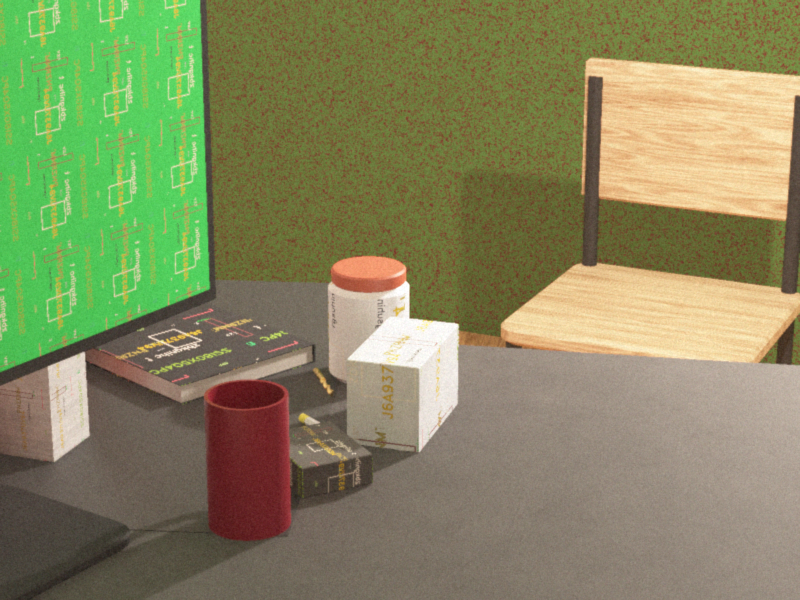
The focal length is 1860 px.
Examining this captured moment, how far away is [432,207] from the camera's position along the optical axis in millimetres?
4461

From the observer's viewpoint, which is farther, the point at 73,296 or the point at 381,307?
the point at 381,307

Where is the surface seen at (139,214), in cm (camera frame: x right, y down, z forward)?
(-21.5, -7.1, 154.0)

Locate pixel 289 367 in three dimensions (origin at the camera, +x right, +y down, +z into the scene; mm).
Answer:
(-110, 67, 1860)

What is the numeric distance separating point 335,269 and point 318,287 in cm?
30.5

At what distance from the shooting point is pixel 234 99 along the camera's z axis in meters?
4.611

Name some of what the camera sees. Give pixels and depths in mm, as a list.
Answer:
- box (326, 460): 1577 mm

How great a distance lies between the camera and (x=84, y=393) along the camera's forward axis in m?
1.680

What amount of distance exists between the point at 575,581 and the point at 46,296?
469 millimetres

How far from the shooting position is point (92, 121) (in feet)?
4.836

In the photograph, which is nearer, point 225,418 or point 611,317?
point 225,418

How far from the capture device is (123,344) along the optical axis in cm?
187.2

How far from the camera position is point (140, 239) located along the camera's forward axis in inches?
60.91

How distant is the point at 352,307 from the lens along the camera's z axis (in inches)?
70.36

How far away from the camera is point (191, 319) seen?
1944 millimetres

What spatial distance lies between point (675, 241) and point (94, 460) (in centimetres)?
273.8

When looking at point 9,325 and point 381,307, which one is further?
point 381,307

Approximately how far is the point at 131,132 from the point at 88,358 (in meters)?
0.424
